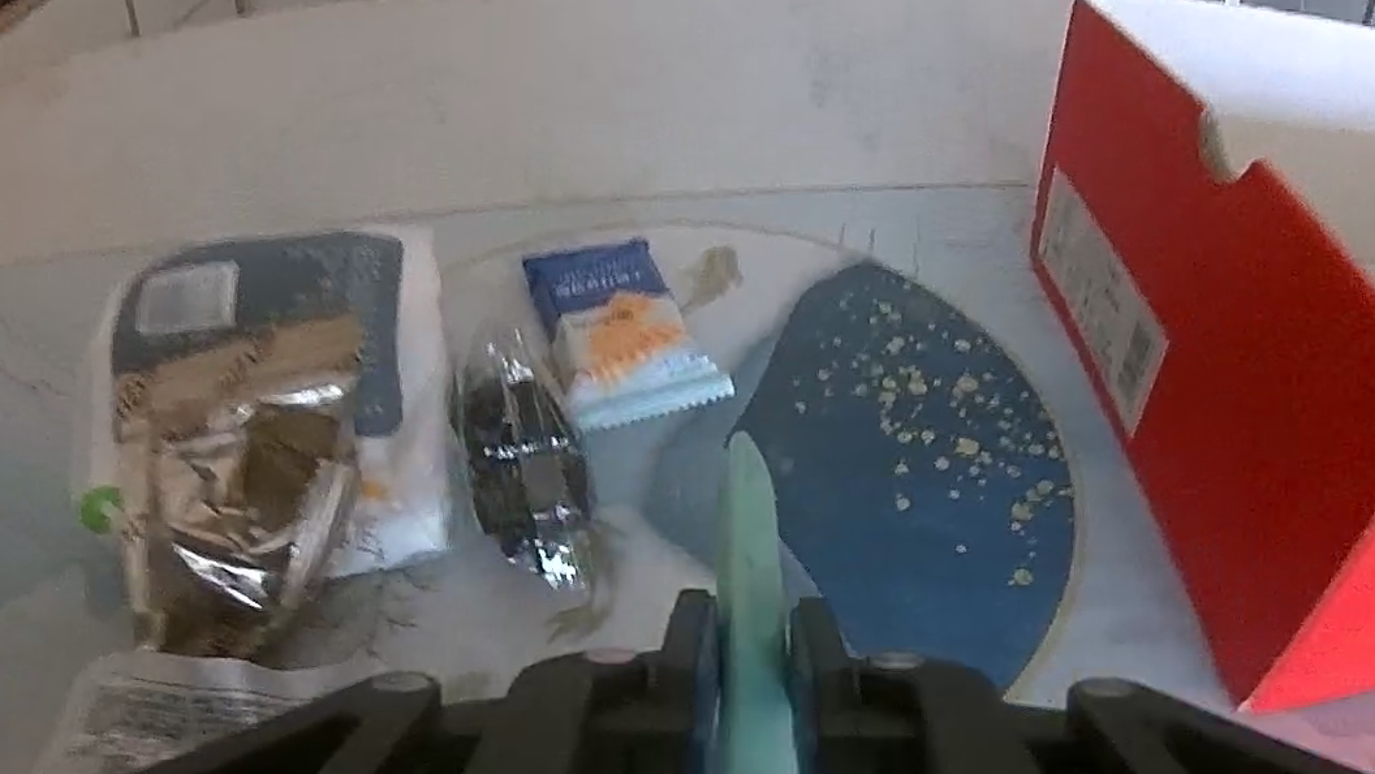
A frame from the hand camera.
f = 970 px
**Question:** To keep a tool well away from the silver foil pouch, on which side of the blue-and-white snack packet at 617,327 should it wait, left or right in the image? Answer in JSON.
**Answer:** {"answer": "right"}

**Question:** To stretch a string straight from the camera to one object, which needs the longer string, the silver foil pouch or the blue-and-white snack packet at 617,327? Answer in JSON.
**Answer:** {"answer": "the blue-and-white snack packet"}

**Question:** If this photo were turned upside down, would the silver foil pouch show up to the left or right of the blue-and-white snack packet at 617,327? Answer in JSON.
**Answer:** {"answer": "right"}

